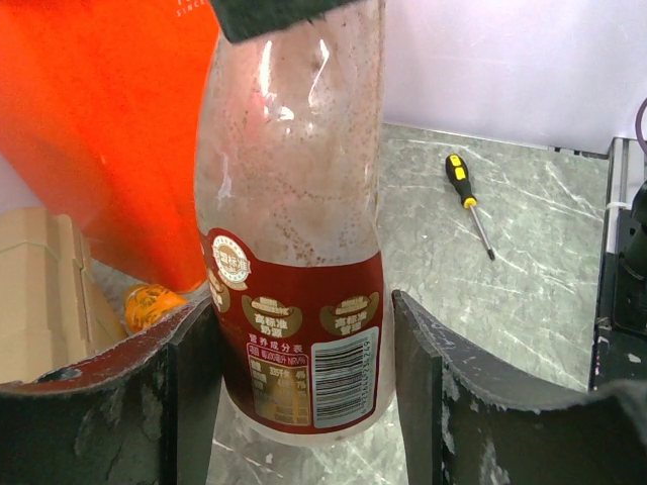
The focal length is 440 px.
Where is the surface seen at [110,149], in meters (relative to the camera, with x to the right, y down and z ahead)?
(-0.194, -0.085, 0.399)

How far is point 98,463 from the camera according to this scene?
0.204ft

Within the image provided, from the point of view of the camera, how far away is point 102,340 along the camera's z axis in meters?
0.365

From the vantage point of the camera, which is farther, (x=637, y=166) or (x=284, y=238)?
(x=637, y=166)

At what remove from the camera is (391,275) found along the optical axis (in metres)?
0.544

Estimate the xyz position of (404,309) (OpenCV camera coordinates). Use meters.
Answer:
(0.023, 0.019, 0.120)

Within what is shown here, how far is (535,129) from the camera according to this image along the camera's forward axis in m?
0.739

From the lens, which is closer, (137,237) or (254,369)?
(254,369)

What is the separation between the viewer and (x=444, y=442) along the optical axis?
0.253 feet

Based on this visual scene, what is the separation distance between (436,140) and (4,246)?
0.625 m

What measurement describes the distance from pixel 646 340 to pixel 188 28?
55.2 centimetres

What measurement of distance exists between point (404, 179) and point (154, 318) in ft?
1.367

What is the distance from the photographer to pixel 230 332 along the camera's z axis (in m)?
0.109

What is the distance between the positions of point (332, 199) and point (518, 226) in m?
0.554

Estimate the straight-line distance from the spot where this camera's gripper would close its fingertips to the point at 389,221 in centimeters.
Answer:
47.7

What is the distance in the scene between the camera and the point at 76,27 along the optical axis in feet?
1.063

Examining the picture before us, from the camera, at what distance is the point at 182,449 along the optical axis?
9.3cm

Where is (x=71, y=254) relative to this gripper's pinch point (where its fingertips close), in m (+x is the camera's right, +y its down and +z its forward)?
(-0.200, -0.009, 0.204)

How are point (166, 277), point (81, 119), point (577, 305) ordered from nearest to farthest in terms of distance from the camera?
point (81, 119) < point (577, 305) < point (166, 277)

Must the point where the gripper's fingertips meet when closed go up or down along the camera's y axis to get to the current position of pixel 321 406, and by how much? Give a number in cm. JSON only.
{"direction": "down", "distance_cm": 2.3}

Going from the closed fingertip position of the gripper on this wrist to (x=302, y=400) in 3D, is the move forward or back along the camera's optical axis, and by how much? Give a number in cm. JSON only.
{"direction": "back", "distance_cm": 4.1}

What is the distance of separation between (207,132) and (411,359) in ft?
0.230

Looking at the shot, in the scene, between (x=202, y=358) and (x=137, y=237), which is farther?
(x=137, y=237)

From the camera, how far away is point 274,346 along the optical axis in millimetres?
101

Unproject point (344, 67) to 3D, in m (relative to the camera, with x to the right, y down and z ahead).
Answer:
(0.004, -0.033, 0.083)

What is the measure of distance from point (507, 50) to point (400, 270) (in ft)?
1.329

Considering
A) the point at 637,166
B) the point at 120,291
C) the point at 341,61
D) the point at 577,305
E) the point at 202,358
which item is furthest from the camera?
the point at 637,166
